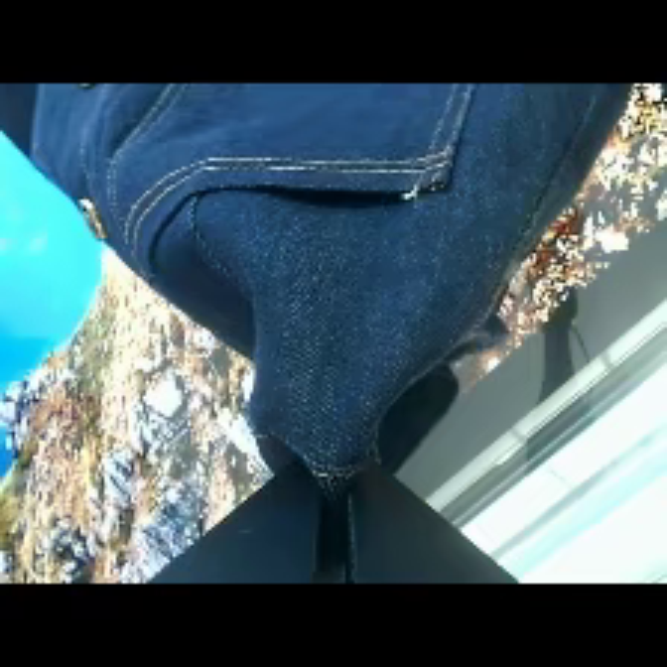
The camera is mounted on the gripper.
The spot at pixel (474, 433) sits 50 cm from the camera.
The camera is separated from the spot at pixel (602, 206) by 43 cm.
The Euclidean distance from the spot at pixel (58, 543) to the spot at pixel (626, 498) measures 49 cm.
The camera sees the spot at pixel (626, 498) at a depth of 46 cm.
